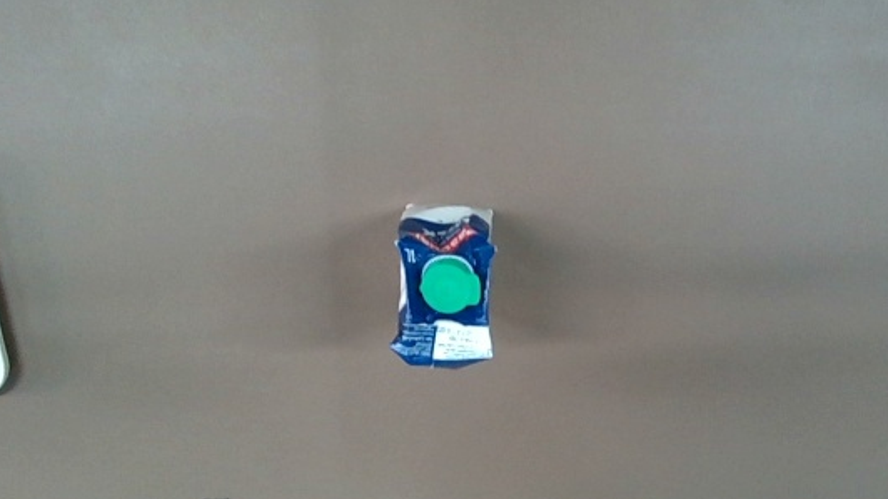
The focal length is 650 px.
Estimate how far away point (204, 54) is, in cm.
52.9
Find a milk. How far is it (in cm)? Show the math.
Position in the image: (444, 287)
Opposite edges: (401, 284), (488, 287)
Apparent span = √((488 − 401)² + (287 − 284)²) = 87 px
True span ≈ 5.1 cm
Depth = focal length × true span ÷ apparent span = 650 × 5.1 ÷ 87 = 38.1 cm
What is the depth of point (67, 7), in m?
0.519
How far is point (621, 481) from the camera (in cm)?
62.4
